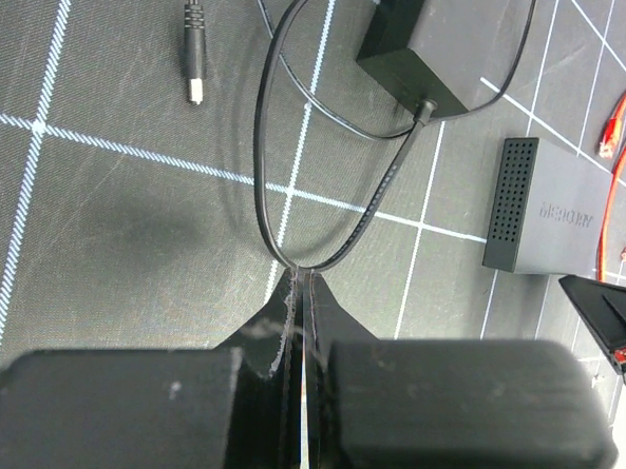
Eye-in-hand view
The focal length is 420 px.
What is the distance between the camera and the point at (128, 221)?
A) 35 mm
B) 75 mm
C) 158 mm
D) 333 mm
C) 158 mm

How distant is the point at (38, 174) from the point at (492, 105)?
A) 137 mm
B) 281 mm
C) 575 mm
B) 281 mm

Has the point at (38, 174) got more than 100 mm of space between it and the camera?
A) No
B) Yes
B) Yes

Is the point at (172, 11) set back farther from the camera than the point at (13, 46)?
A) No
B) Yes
B) Yes

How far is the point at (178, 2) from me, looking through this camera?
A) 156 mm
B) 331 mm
A) 156 mm

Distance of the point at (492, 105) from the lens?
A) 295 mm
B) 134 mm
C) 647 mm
A) 295 mm

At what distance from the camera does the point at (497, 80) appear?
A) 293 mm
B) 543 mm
A) 293 mm

